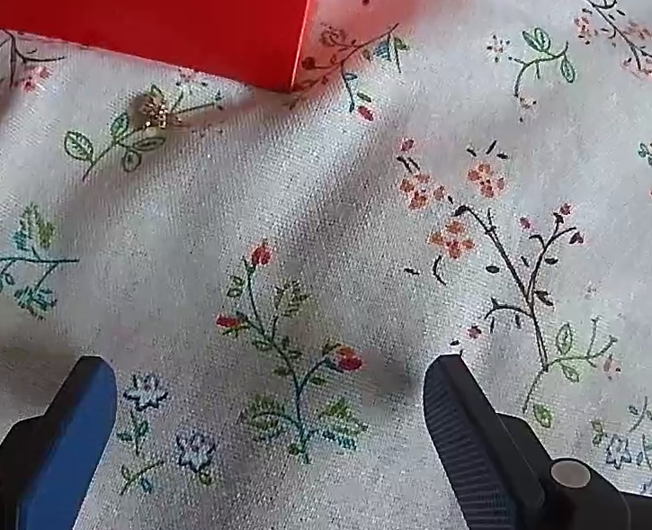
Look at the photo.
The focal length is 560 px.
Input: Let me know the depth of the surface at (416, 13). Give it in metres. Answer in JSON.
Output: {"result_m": 0.156}
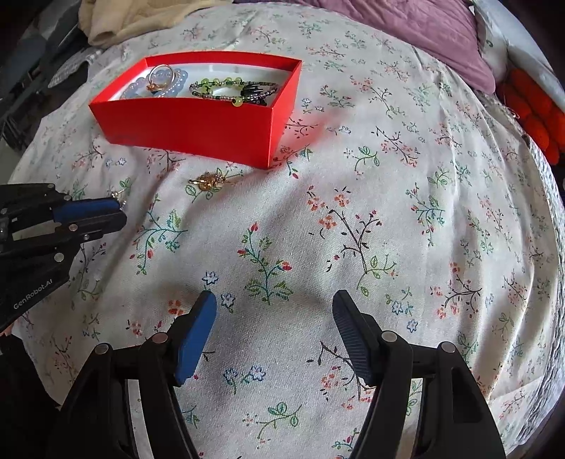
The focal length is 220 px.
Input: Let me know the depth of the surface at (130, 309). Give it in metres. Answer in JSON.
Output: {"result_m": 0.112}
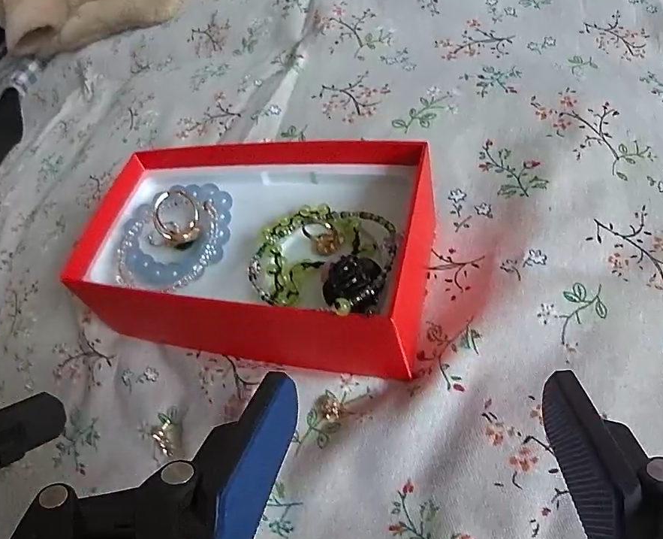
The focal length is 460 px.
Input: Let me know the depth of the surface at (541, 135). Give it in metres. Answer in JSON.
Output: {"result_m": 0.250}
